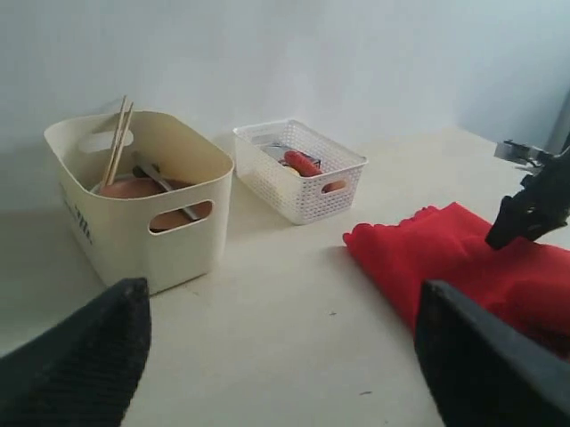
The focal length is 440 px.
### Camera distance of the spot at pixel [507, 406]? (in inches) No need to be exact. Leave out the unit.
3

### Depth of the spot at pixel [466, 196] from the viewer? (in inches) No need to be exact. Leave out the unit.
32

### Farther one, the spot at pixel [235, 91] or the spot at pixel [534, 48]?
spot at pixel [534, 48]

